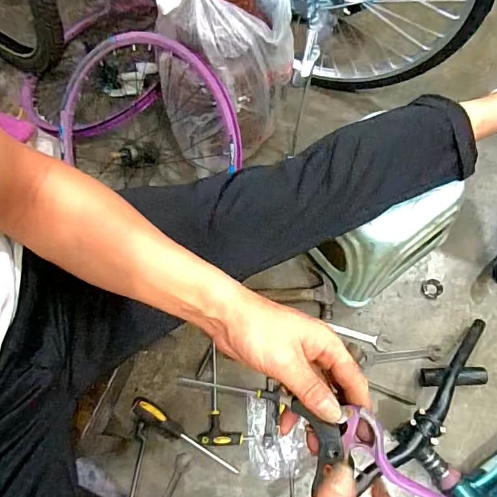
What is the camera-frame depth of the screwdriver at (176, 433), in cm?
75.5
